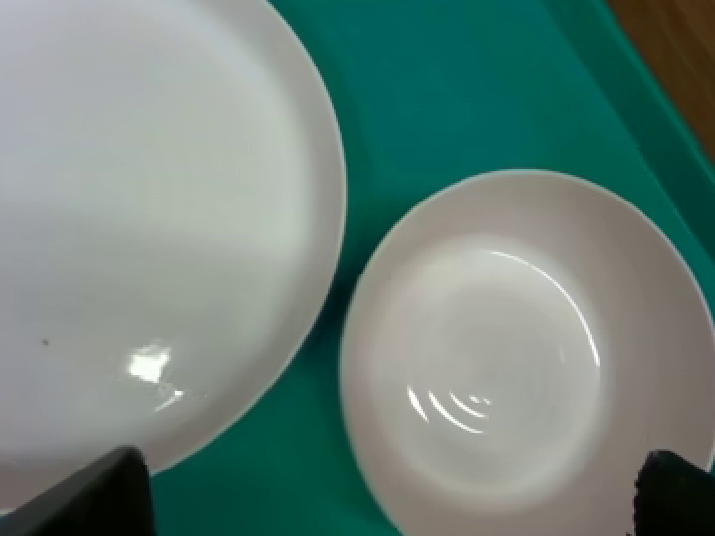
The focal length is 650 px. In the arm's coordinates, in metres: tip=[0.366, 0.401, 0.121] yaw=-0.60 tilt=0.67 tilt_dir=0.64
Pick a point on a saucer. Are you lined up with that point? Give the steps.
Saucer: pixel (527, 370)
Going straight down, the gripper lands at: (299, 426)
Gap right in the image ≈ 0.080 m
Gap up in the image ≈ 0.019 m
Image right, in the arm's axes = (cos(yaw), sin(yaw)) = (cos(-0.60), sin(-0.60)) = (0.825, -0.565)
Image up, in the arm's axes = (-sin(yaw), cos(yaw)) = (0.565, 0.825)
Move = gap right * image right + gap up * image up = 0.080 * (0.825, -0.565) + 0.019 * (0.565, 0.825) = (0.077, -0.030) m
Goal = tip + move = (0.366, 0.401) + (0.077, -0.030) = (0.443, 0.371) m
Distance to move = sqrt(0.077^2 + (-0.030)^2) = 0.083 m
Lined up (within 0.02 m)? 0.083 >= 0.02, so no
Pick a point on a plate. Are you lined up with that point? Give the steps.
Plate: pixel (22, 171)
Going straight down, the gripper lands at: (299, 426)
Gap right in the image ≈ -0.091 m
Gap up in the image ≈ 0.080 m
Image right, in the arm's axes = (cos(yaw), sin(yaw)) = (cos(-0.60), sin(-0.60)) = (0.825, -0.565)
Image up, in the arm's axes = (-sin(yaw), cos(yaw)) = (0.565, 0.825)
Move = gap right * image right + gap up * image up = -0.091 * (0.825, -0.565) + 0.080 * (0.565, 0.825) = (-0.030, 0.117) m
Goal = tip + move = (0.366, 0.401) + (-0.030, 0.117) = (0.336, 0.518) m
Distance to move = sqrt((-0.030)^2 + 0.117^2) = 0.121 m
Lined up (within 0.02 m)? 0.121 >= 0.02, so no
